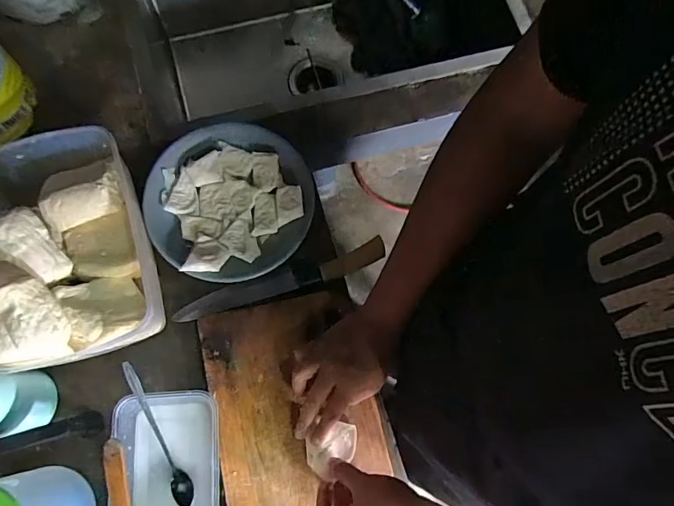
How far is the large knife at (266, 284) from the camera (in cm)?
56.7
